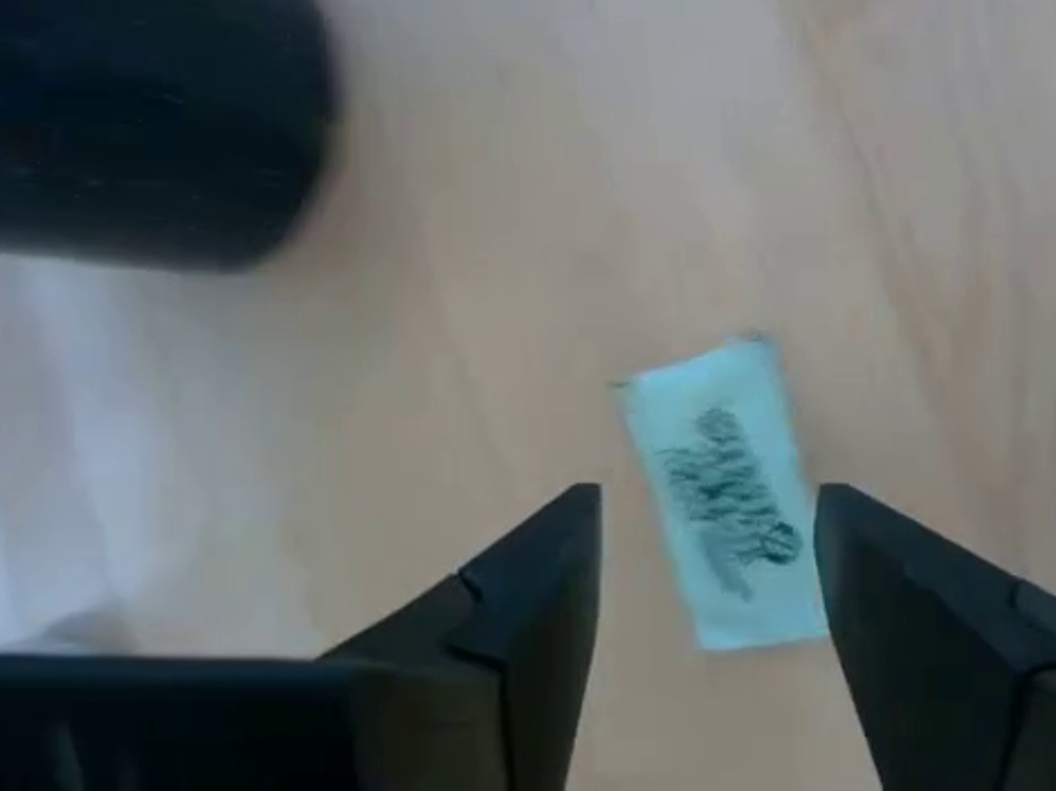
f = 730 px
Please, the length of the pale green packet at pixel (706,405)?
Roughly 2.5 inches.
